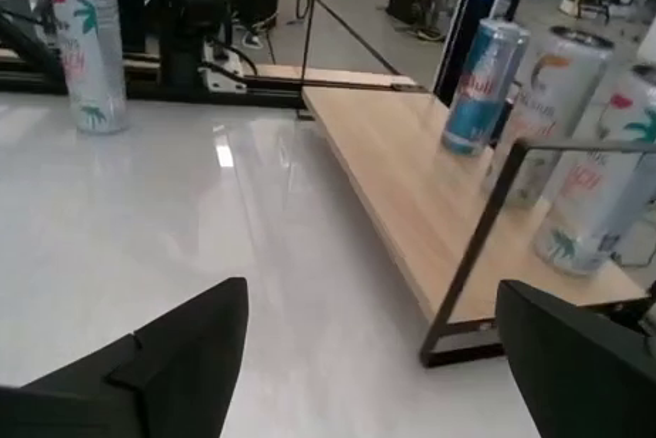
**Question:** How far off is the Red Bull can @ 501,39 from whoever took this picture (metres)? Digits only.
**Answer:** 0.452

**Question:** In the wrist camera image, what side-to-side and up-down translation aligns the tool tip with the Red Bull can @ 501,39 (metres)? Digits only. Count right and up as positive.
**Answer:** 0.157, 0.064

